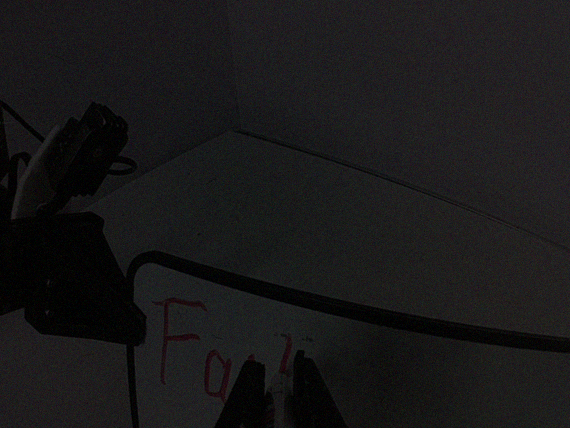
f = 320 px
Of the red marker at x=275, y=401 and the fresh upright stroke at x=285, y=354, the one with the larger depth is the fresh upright stroke.
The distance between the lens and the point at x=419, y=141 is 525 millimetres.
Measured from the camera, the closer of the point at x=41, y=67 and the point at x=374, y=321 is the point at x=374, y=321.
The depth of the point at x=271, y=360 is 131 millimetres.
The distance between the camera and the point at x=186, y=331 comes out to 143 millimetres.
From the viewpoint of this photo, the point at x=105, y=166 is 162 millimetres away.
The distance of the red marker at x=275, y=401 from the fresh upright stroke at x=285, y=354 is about 47 millimetres.
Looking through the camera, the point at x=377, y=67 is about 502 millimetres away.
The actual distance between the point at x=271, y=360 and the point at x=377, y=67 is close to 516 millimetres.
